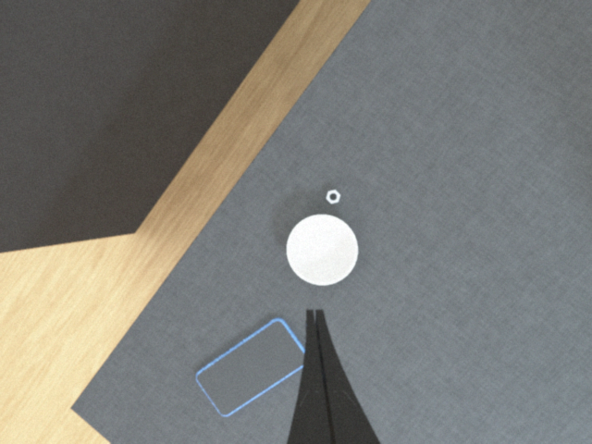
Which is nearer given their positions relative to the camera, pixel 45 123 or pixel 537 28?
pixel 537 28

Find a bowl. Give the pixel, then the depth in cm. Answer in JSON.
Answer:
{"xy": [322, 250], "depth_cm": 45.2}

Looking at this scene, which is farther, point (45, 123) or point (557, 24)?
point (45, 123)

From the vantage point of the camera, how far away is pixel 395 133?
0.437m

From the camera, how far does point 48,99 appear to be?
0.560 m

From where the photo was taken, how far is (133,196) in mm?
997

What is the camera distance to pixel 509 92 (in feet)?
1.372

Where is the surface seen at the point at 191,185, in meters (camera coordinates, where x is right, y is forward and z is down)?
(-0.359, 1.137, -0.125)

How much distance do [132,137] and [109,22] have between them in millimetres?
294

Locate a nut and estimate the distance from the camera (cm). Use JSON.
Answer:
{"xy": [329, 193], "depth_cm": 44.2}

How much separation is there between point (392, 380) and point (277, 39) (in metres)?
1.039

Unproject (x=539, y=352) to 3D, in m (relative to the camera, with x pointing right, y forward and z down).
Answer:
(0.316, 0.431, 0.169)

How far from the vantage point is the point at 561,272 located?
1.386 feet

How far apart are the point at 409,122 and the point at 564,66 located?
195 mm

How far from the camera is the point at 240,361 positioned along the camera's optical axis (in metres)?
0.469

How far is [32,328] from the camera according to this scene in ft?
4.053

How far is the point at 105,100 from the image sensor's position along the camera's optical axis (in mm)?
664

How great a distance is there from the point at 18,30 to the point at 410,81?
21.05 inches

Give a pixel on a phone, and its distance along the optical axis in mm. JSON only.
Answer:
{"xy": [252, 367], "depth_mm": 467}

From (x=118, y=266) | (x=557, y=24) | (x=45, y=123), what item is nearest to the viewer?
(x=557, y=24)
